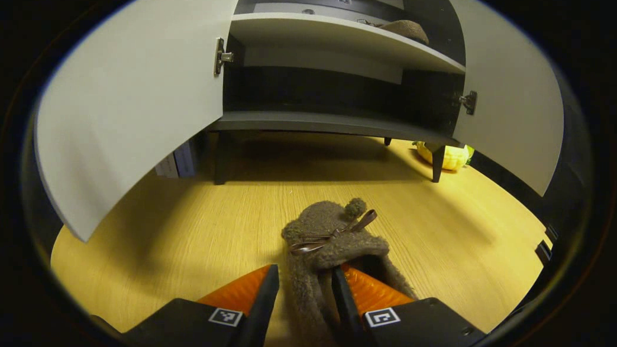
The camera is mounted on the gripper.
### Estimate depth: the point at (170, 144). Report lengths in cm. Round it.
13 cm.

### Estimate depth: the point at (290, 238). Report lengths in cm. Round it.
17 cm.

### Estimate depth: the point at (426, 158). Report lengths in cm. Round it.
53 cm.

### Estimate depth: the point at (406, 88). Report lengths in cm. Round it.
49 cm.

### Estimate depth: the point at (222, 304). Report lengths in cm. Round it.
7 cm.

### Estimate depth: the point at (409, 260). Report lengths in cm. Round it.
20 cm.

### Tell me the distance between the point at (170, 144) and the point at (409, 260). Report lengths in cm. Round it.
31 cm.

